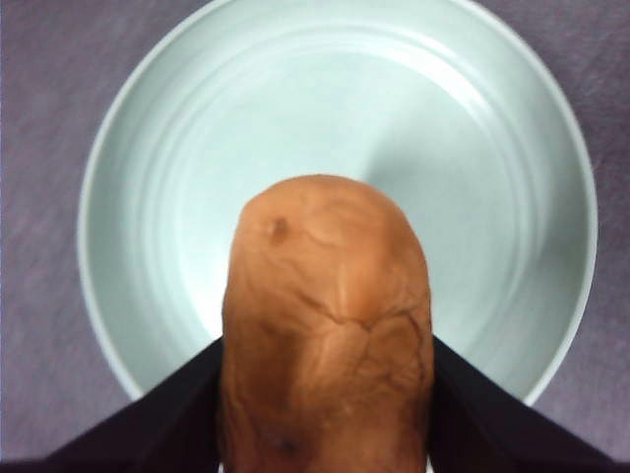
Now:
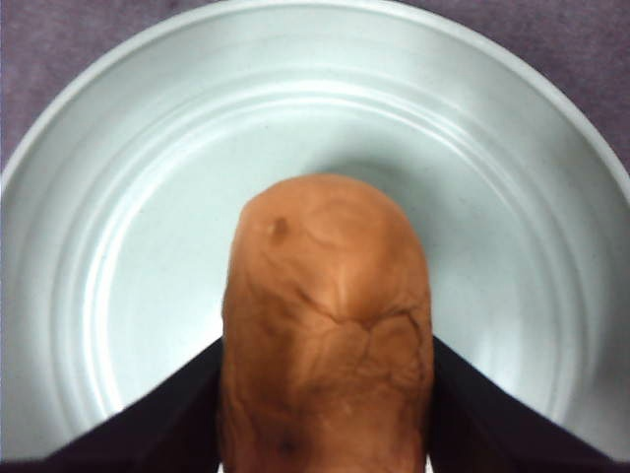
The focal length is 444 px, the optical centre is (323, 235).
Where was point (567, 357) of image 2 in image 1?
[522, 238]
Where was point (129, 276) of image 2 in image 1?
[203, 177]
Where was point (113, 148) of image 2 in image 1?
[201, 80]
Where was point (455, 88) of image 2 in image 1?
[447, 42]
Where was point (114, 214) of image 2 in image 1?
[196, 130]
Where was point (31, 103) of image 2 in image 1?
[133, 52]
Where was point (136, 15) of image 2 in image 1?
out of view
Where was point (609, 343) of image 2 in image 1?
[552, 225]
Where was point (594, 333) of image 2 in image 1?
[541, 219]
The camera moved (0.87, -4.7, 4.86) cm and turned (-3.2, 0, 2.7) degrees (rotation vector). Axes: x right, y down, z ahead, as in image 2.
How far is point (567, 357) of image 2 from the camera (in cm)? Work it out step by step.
Match in image 1: (522, 238)
Lens distortion: small
Corrected for the turn = (522, 238) rotated by (3.2, 0, -2.7) degrees = (522, 204)
Parallax in y = 204 - 357 = -153 px
Pixels from centre = 204 - 235 = -31 px
Depth = (focal length × move down - pixels from centre × move ahead) / parallax = (444 × (-4.7) - (-31) × 4.86) / (-153) = (-2086.8 - (-150.66)) / (-153) = -1936.14 / (-153) = 12.7 cm
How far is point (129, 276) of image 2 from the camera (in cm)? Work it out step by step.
Match in image 1: (203, 177)
Lens distortion: small
Corrected for the turn = (203, 177) rotated by (3.2, 0, -2.7) degrees = (199, 157)
Parallax in y = 157 - 276 = -119 px
Pixels from centre = 157 - 235 = -78 px
Depth = (focal length × move down - pixels from centre × move ahead) / parallax = (444 × (-4.7) - (-78) × 4.86) / (-119) = (-2086.8 - (-379.08)) / (-119) = -1707.72 / (-119) = 14.4 cm
